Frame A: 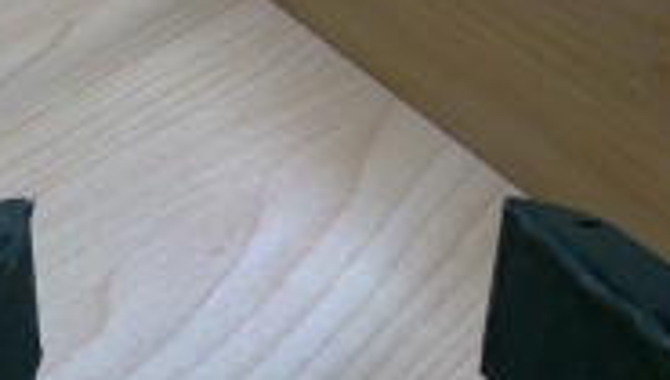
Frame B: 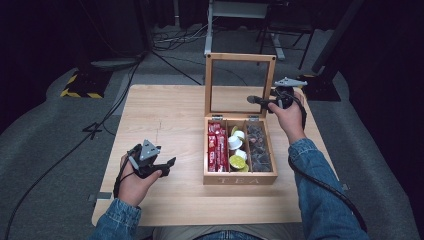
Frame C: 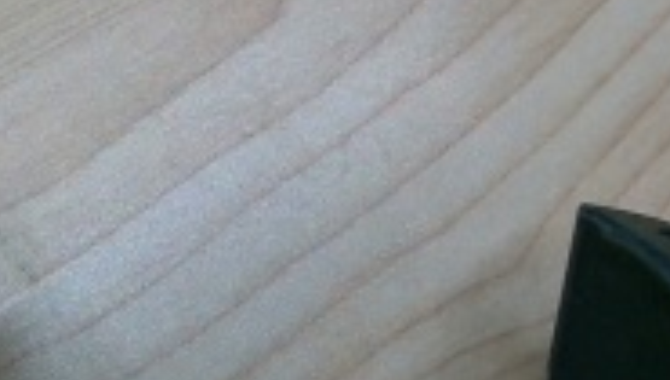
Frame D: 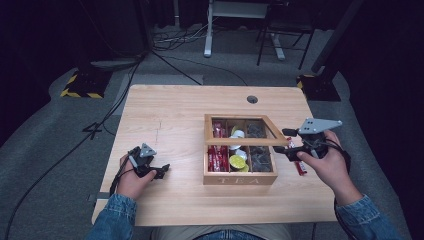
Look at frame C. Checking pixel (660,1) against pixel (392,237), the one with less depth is pixel (392,237).
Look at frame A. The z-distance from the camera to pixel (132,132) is 23.4 centimetres.
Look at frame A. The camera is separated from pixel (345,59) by 26.2 centimetres.
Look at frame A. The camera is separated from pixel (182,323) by 19.2 centimetres.
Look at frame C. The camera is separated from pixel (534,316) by 11.0 centimetres.
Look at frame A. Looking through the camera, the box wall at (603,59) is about 19.2 centimetres away.
